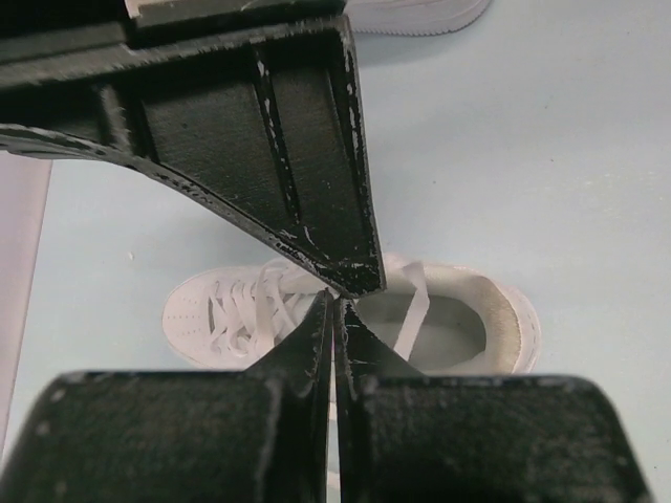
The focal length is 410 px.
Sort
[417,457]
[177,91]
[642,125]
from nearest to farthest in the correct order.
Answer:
[417,457] → [177,91] → [642,125]

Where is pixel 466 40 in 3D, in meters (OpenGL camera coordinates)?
(0.097, 0.164, -0.310)

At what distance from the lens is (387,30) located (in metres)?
0.34

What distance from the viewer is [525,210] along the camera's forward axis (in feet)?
0.89

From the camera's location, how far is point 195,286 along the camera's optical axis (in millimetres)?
309

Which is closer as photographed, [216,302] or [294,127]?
[294,127]

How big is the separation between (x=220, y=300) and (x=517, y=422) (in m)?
0.25

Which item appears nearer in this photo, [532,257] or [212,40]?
[212,40]

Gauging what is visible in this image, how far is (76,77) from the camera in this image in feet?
0.30

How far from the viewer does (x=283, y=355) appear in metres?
0.09

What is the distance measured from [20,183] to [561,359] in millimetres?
608

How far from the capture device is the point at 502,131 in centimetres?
28.7

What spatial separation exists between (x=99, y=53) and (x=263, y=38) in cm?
3.8

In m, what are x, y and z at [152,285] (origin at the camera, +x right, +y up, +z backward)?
(-0.186, -0.031, -0.406)

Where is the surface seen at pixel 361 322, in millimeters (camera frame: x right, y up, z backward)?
(6, -19, -114)

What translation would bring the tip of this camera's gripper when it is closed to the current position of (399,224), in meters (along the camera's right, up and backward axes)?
(0.047, 0.040, -0.158)

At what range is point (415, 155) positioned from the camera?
0.31 m

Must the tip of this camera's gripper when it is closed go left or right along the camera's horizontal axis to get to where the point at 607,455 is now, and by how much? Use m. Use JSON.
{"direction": "right", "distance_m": 0.022}

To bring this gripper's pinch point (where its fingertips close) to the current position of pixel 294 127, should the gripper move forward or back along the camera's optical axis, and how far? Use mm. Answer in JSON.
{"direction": "back", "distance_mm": 34}

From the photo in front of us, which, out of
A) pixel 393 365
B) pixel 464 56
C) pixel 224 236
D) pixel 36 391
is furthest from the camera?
pixel 36 391

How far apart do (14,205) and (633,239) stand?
2.065ft

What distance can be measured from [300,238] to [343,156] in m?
0.03

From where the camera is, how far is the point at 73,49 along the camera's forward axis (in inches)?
3.63

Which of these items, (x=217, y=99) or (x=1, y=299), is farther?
(x=1, y=299)

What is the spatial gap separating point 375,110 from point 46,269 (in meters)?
0.43

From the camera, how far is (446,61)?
12.37 inches

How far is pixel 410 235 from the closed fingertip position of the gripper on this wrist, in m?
0.17
